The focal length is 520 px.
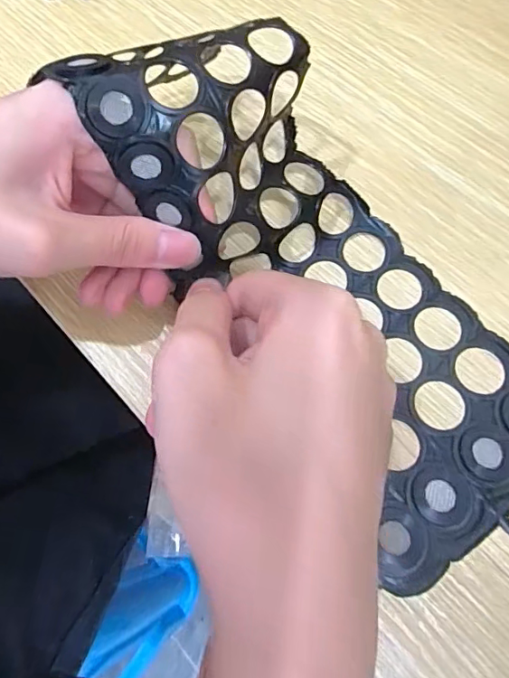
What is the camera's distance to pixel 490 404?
0.695 ft

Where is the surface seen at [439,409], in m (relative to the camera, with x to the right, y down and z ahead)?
(0.071, 0.025, 0.213)

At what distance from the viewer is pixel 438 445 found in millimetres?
208

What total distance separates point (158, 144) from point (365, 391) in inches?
4.16

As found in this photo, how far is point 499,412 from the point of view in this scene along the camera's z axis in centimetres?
21.1

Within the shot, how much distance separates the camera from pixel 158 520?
0.535 ft

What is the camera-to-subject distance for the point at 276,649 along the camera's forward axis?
12.3 cm

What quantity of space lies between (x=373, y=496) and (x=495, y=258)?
140 millimetres

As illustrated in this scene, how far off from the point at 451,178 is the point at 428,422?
11.7 cm

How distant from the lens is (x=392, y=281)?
229 millimetres

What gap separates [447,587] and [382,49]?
0.833ft

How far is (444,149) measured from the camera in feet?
0.82

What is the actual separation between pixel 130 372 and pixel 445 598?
0.14 meters

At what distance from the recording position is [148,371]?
0.717 ft

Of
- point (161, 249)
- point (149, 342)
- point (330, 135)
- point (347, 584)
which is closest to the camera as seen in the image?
point (347, 584)

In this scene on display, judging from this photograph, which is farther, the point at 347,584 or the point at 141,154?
the point at 141,154

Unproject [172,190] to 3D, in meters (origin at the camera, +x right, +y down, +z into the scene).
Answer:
(-0.031, -0.056, 0.185)

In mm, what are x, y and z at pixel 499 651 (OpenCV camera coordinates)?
(78, 99, 190)

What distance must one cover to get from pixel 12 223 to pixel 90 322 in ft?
0.23

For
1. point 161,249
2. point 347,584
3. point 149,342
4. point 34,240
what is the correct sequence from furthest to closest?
1. point 149,342
2. point 161,249
3. point 34,240
4. point 347,584

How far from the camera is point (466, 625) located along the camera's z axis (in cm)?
19.3

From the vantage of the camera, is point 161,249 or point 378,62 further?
point 378,62

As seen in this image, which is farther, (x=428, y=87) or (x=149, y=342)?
(x=428, y=87)
